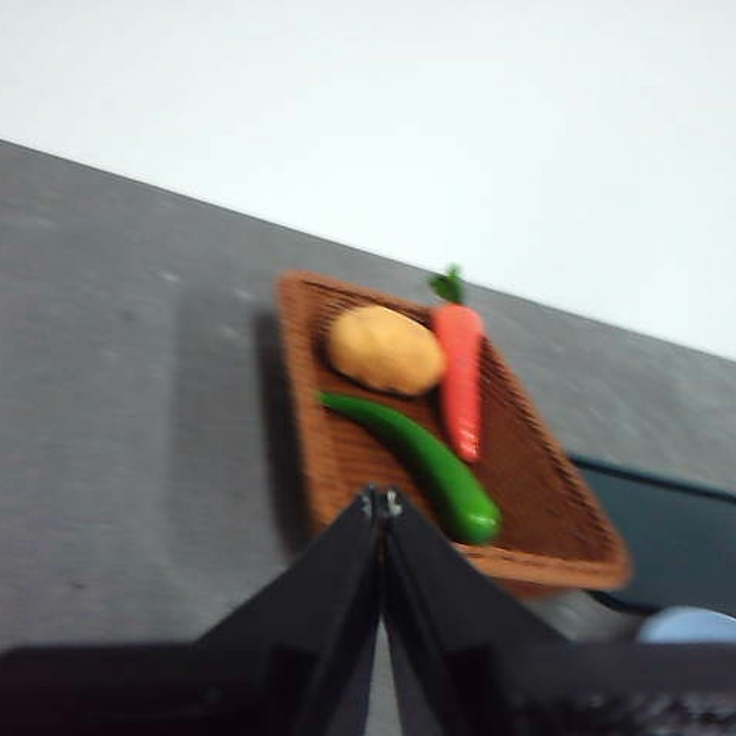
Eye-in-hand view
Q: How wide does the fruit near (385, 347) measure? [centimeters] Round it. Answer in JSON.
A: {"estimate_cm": 6}
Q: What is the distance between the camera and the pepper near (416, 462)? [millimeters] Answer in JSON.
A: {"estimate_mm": 459}
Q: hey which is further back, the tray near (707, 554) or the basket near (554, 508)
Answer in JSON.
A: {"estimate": "tray"}
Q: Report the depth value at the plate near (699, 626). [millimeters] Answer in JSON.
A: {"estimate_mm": 453}
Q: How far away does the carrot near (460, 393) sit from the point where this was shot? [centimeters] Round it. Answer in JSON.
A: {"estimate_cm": 53}
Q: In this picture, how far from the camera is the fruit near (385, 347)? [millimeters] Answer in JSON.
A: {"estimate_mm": 512}
